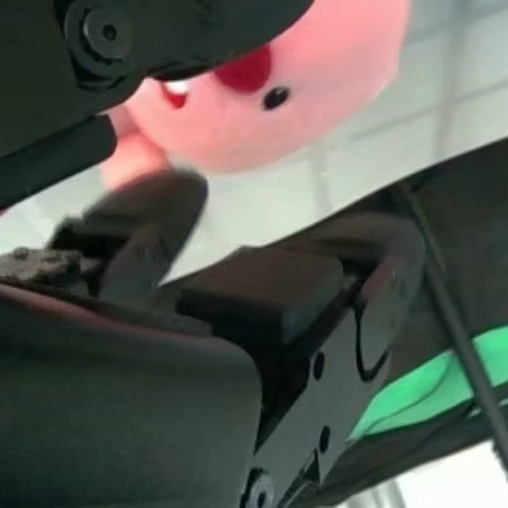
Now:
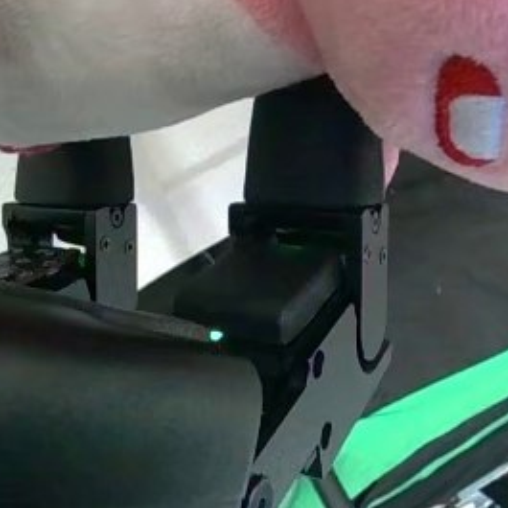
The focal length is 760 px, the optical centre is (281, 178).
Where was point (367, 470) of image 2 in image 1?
[492, 374]
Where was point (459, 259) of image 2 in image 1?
out of view
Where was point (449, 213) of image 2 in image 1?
out of view
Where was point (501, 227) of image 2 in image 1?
out of view
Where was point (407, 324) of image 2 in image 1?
out of view
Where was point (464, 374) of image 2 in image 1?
out of view
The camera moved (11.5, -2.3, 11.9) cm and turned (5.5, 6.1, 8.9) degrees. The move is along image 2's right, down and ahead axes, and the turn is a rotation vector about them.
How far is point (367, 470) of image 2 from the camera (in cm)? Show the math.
In image 1: (492, 374)
Lens distortion: small
Without the rotation = (492, 374) rotated by (-5.5, -6.1, -8.9) degrees = (445, 418)
Shift in x = 445 - 367 = 78 px
Pixels from centre = 445 - 281 = 164 px
Depth = (focal length · move right - pixels from centre · move ahead) / shift = (760 · 11.5 - 164 · 11.9) / 78 = (8740 - 1951.6) / 78 = 6788.4 / 78 = 87.0 cm
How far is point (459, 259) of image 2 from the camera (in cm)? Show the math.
In image 1: out of view, so can't triangulate
Depth ≈ 84.6 cm
